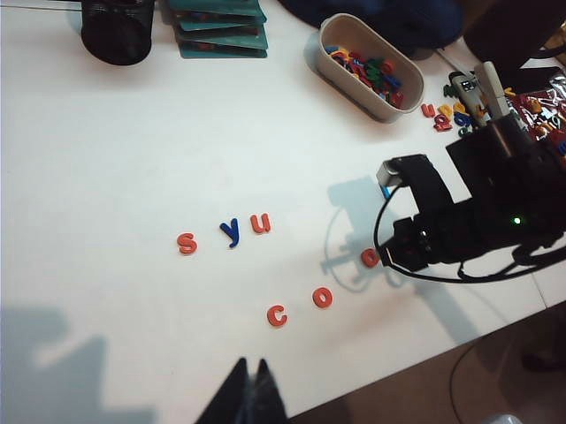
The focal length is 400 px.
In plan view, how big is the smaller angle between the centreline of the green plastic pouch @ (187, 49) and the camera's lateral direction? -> 17°
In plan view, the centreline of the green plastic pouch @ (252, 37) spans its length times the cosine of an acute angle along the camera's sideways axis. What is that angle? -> 15°
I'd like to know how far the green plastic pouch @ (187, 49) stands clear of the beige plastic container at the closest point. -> 2.8 in
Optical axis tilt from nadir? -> 29°
